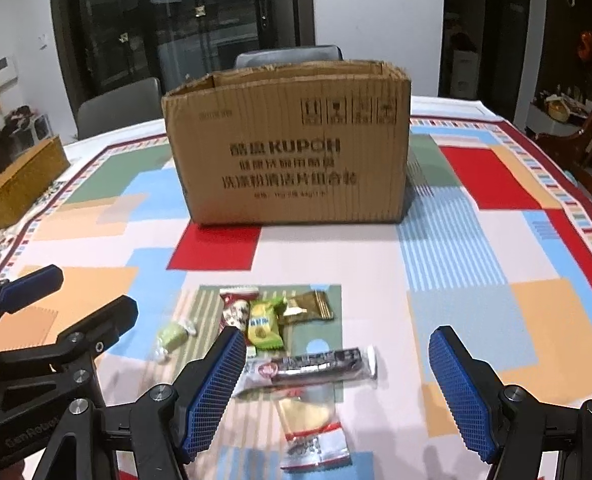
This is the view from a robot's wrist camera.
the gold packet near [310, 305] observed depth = 24.3 cm
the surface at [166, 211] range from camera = 39.1 cm
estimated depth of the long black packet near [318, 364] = 19.6 cm
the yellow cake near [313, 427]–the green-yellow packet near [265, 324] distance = 8.2 cm
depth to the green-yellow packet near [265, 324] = 22.0 cm
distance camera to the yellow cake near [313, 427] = 16.8 cm
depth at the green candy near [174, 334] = 23.7 cm
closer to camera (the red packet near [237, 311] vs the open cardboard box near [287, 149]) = The red packet
